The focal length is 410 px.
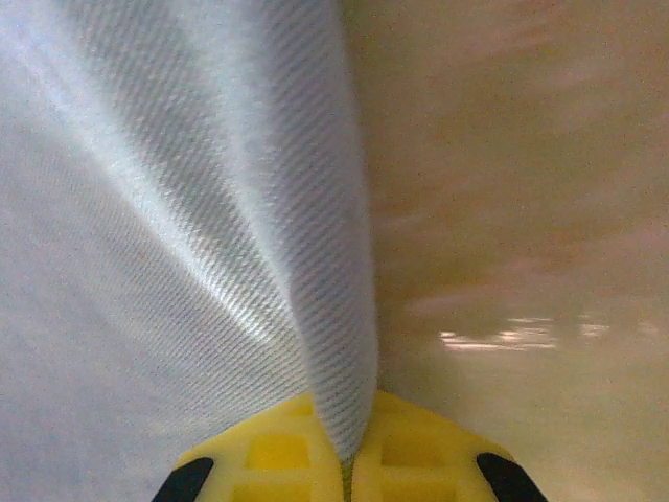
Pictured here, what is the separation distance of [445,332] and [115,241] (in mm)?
100

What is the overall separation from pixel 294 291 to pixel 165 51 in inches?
2.49

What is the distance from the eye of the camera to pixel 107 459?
163 millimetres

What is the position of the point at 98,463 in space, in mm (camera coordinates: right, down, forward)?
(-98, 87, 165)

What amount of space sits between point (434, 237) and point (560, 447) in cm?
6.5

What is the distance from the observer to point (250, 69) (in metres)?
0.086

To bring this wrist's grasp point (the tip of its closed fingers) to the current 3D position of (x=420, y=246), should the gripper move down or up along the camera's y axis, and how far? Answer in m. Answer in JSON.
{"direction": "up", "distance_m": 0.038}

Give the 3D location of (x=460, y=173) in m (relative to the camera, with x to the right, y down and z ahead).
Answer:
(0.028, -0.018, 0.091)

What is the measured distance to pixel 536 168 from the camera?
0.086 metres

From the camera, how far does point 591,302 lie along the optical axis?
0.298ft

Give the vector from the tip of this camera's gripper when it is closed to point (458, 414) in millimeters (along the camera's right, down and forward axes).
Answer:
(32, 9, 19)

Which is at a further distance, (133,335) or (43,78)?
(133,335)

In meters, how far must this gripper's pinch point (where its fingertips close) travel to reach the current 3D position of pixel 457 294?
0.039

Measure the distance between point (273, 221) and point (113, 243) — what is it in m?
0.061

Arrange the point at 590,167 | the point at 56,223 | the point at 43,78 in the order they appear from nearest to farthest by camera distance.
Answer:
the point at 590,167 → the point at 43,78 → the point at 56,223

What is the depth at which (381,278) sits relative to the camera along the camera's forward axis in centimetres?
10.6

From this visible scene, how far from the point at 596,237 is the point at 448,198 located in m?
0.032

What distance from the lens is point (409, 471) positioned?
6.0cm

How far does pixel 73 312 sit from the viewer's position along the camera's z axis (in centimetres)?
14.0

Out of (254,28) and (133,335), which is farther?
(133,335)

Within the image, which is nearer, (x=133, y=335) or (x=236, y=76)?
(x=236, y=76)

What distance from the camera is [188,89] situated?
0.315ft

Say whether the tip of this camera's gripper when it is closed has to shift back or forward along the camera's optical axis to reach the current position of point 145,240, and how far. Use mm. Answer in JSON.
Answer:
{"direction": "forward", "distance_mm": 24}

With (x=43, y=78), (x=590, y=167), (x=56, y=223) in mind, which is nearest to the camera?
(x=590, y=167)

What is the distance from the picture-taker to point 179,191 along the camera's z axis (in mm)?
104

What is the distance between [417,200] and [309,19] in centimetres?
4.5

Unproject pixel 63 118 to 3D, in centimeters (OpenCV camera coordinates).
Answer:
(-7.5, -3.6, 11.0)
